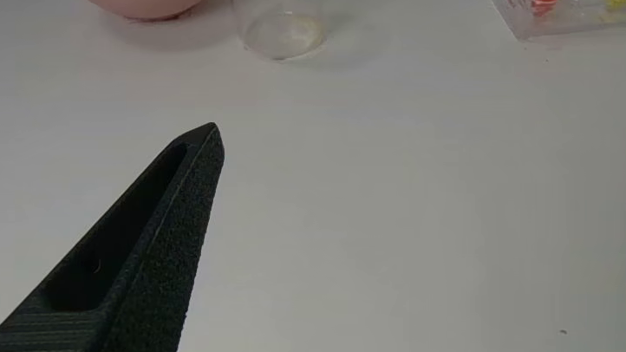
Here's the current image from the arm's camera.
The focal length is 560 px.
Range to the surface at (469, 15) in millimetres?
approx. 498 millimetres

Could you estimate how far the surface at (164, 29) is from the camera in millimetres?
approx. 521 millimetres

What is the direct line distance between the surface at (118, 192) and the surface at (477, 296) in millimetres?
approx. 247 millimetres

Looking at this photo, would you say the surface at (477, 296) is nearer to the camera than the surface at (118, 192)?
yes

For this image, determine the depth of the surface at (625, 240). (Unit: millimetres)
approx. 334 millimetres

